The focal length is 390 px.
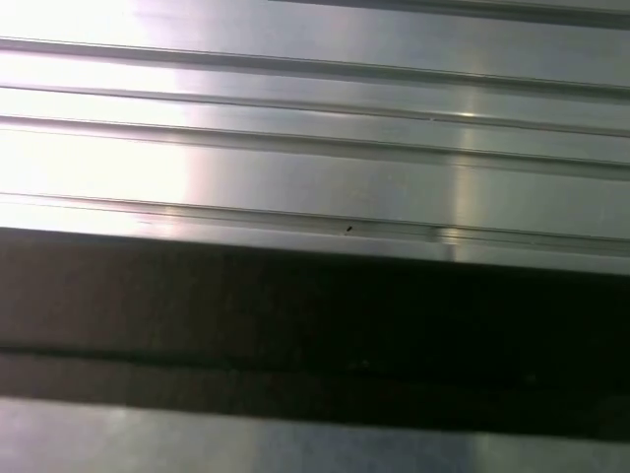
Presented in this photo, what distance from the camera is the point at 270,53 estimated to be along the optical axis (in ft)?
0.636

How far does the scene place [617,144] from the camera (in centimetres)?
19.5

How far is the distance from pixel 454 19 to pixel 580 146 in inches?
3.57

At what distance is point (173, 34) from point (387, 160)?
12.5 cm

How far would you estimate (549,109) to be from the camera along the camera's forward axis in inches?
7.69

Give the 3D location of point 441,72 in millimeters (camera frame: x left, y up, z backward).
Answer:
(-64, 85, -195)

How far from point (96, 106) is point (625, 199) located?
274 mm

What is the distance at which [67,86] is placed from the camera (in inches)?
7.74

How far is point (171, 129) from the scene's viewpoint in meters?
0.200

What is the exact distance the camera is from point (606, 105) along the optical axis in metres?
0.195

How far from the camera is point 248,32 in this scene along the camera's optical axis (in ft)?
0.636

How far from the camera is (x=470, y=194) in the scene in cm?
19.9

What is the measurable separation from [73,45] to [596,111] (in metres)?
0.267

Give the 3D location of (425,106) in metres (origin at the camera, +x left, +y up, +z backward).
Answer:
(-0.056, 0.068, -0.196)

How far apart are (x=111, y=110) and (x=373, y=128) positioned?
134 mm

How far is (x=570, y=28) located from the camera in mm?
195

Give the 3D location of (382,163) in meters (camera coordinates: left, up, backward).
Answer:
(-0.035, 0.040, -0.200)

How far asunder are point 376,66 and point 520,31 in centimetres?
7.5
